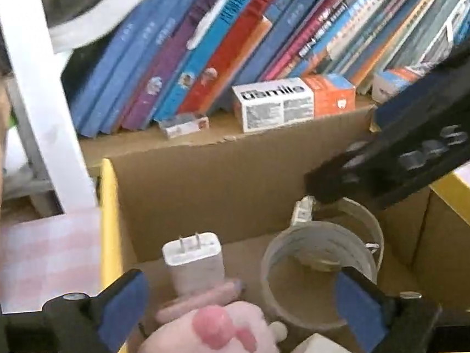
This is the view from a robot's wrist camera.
Q: If you index the photo as a matrix with rows counted from the top, does the pink toy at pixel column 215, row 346 sit in an earlier row than the white charger?
A: no
Q: Would the pink toy lead if the pink toy and the white charger got reeled in toward the camera together?
A: yes
Q: After applying np.flipud to the image, which would appear lower, the white charger or the pink toy?
A: the white charger
